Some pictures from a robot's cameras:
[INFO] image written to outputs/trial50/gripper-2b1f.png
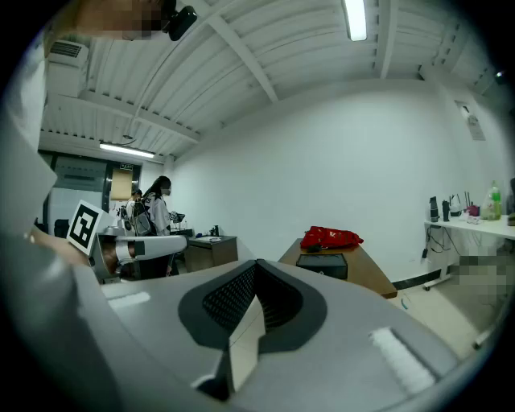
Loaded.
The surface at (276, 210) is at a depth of 151 centimetres.
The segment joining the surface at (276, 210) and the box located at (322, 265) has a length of 104 centimetres.
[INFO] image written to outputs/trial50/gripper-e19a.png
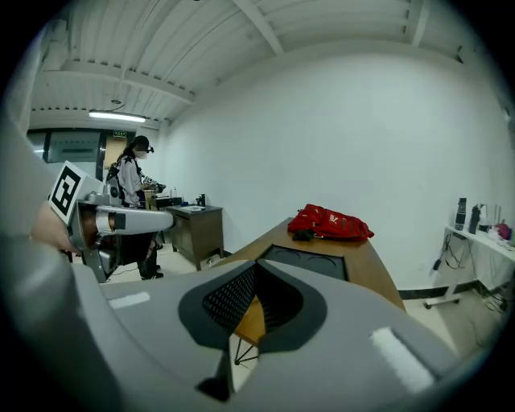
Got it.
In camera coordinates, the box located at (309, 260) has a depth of 32 centimetres.
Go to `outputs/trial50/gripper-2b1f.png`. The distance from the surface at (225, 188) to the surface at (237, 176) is 29 centimetres.
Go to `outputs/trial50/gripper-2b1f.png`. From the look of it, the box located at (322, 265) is 50 centimetres from the camera.
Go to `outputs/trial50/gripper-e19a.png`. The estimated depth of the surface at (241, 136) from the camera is 131 centimetres.
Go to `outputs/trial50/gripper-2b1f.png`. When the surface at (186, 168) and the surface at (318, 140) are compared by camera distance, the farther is the surface at (186, 168).
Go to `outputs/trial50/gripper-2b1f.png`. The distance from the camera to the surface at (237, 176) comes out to 183 centimetres.
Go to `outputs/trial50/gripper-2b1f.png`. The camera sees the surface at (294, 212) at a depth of 139 centimetres.
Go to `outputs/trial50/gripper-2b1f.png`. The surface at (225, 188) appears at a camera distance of 194 centimetres.
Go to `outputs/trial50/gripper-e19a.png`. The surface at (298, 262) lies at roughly 31 centimetres from the camera.
